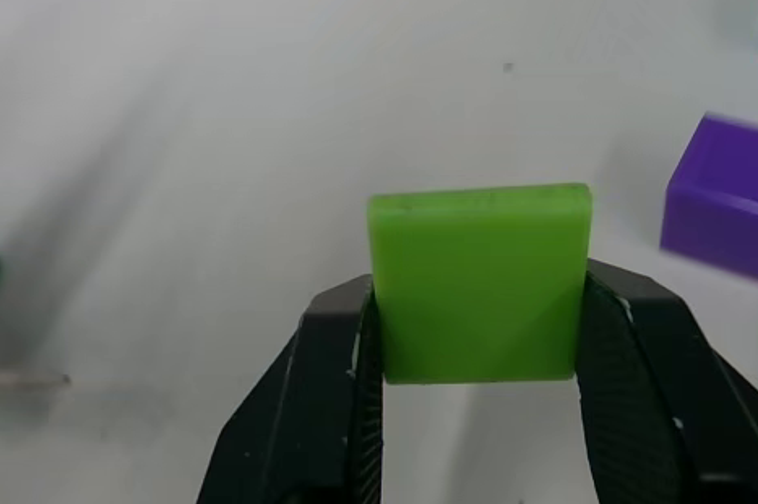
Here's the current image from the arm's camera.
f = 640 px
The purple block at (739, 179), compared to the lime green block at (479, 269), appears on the right side in the image.
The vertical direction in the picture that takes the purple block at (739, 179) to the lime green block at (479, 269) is down.
